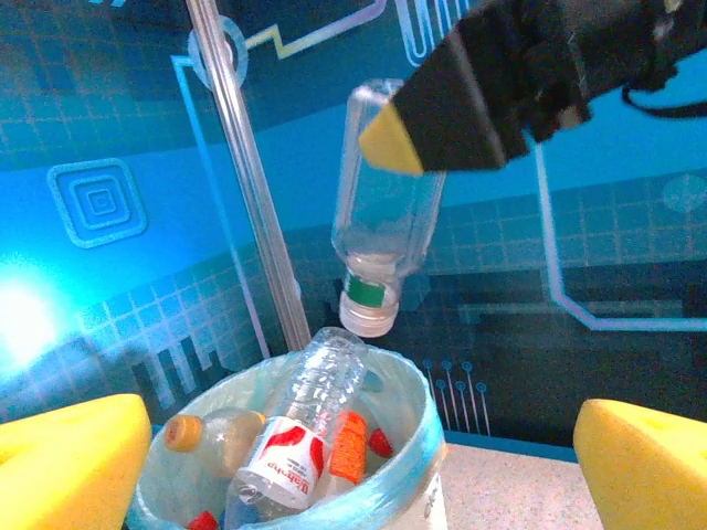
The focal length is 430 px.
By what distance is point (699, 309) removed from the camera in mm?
534

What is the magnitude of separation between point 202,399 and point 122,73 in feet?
1.650

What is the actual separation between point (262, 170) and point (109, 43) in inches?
11.94

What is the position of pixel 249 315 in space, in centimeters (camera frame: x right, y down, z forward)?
(-19.8, 9.6, 81.5)

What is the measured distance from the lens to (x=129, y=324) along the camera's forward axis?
0.625 m

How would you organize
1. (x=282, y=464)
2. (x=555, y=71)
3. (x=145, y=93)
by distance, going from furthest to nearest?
(x=145, y=93)
(x=282, y=464)
(x=555, y=71)

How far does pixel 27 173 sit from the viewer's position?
53.2cm

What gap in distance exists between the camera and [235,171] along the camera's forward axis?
0.806 meters

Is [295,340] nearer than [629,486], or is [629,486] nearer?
[629,486]

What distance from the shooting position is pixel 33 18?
0.550 metres

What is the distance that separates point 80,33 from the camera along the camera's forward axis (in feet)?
1.951

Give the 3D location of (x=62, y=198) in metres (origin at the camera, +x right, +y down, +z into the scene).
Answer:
(-0.385, -0.088, 0.563)

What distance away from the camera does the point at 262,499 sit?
12.69 inches

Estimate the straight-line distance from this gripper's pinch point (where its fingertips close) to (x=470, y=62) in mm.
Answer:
146

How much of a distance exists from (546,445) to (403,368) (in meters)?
0.410

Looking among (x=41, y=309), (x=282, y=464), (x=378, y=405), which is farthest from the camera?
(x=41, y=309)

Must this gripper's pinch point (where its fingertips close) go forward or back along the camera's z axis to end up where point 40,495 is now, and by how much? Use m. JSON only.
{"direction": "back", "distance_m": 0.028}

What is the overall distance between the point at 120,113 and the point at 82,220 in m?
0.175

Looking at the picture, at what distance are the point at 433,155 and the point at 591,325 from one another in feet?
1.745

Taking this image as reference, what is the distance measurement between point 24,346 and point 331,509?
461 millimetres

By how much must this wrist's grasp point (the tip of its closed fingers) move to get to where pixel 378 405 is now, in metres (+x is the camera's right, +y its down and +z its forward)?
(0.026, 0.122, 0.381)

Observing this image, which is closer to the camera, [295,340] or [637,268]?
[637,268]

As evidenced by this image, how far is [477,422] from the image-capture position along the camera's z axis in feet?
2.488

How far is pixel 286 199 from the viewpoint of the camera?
81.5 cm

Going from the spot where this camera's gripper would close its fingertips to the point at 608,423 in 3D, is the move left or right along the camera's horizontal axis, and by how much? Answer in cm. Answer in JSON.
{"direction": "right", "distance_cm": 4.7}

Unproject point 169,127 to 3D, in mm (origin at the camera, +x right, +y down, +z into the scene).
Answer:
(-301, -224, 699)

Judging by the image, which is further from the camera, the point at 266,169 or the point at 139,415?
the point at 266,169
